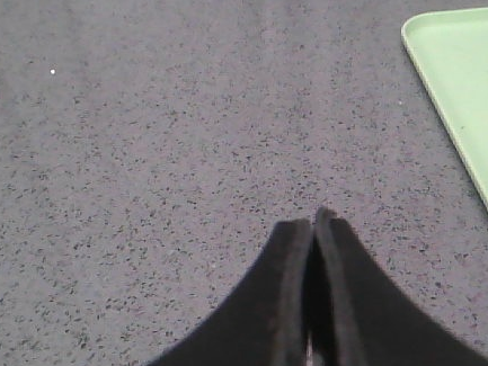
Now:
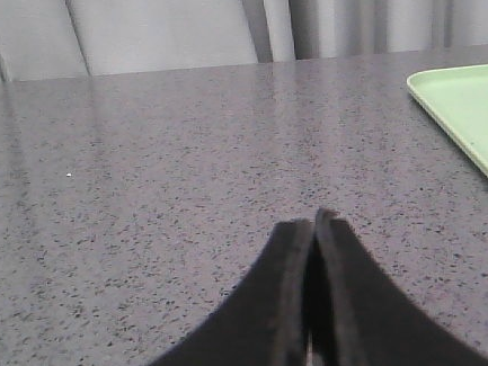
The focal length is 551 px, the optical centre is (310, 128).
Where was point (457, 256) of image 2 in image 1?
[437, 285]
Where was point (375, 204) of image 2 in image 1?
[364, 208]
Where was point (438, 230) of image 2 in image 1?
[423, 249]
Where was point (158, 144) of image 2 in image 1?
[144, 103]
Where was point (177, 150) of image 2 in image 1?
[164, 114]
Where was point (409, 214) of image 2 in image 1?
[396, 225]
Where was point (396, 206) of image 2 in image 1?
[383, 213]
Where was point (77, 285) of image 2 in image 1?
[79, 304]
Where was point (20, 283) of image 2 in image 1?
[24, 298]
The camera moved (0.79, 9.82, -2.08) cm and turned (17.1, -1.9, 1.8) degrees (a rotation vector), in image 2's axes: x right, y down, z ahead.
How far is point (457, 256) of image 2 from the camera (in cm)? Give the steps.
Match in image 1: (437, 285)
Lens distortion: small
Corrected for the turn = (437, 285) rotated by (-17.1, 1.9, -1.8) degrees = (485, 483)
Shift in y = 483 - 256 = 227 px
Pixels from centre = 483 - 128 = 355 px
Depth = (focal length * move down - pixels from centre * move ahead) / shift = (551 * 9.82 - 355 * (-2.08)) / 227 = (5410.82 - (-738.4)) / 227 = 6149.22 / 227 = 27.1 cm
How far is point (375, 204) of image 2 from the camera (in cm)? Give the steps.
Match in image 1: (364, 208)
Lens distortion: small
Corrected for the turn = (364, 208) rotated by (-17.1, 1.9, -1.8) degrees = (394, 388)
Shift in y = 388 - 204 = 184 px
Pixels from centre = 388 - 128 = 260 px
Depth = (focal length * move down - pixels from centre * move ahead) / shift = (551 * 9.82 - 260 * (-2.08)) / 184 = (5410.82 - (-540.8)) / 184 = 5951.62 / 184 = 32.3 cm
